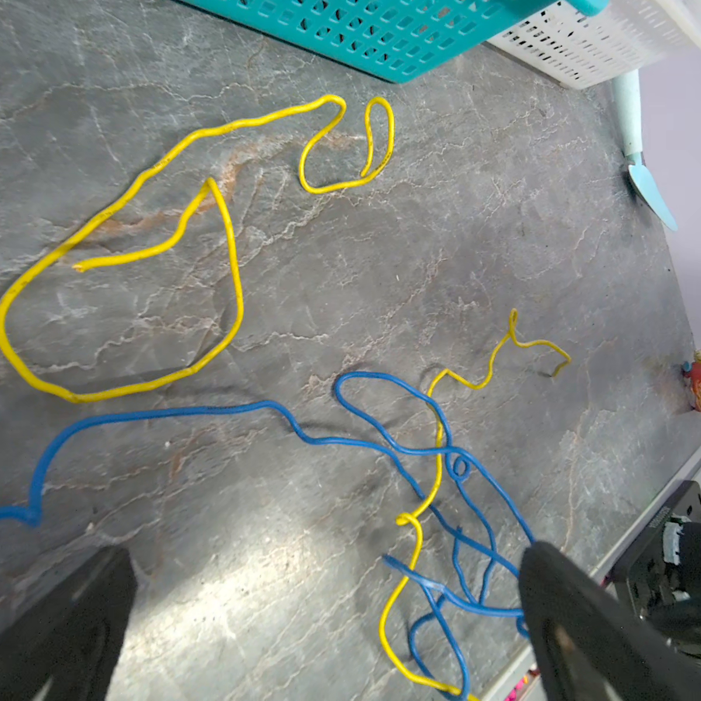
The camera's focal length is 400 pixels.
With the gripper at the image centre, which of its sides is less likely to bump the white basket at pixel (582, 49), right or left?
left
To get the white basket at pixel (582, 49) more centred, should the arm rotate the camera a bit right?
yes
